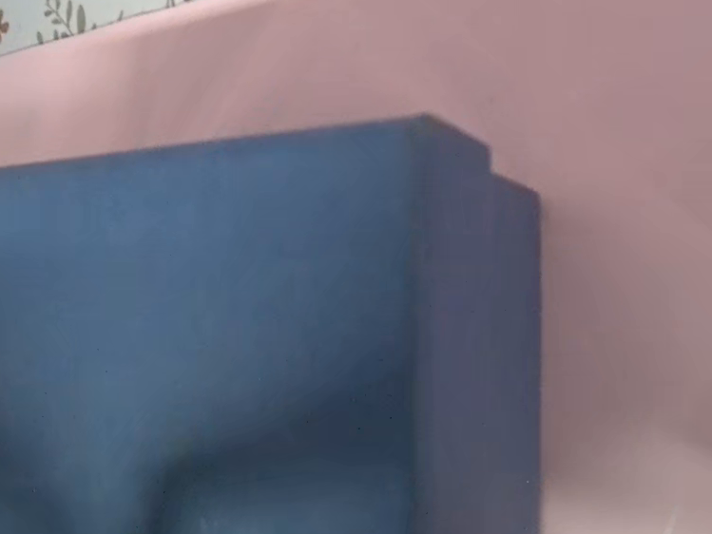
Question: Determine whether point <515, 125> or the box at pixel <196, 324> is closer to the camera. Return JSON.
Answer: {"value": "box at pixel <196, 324>"}

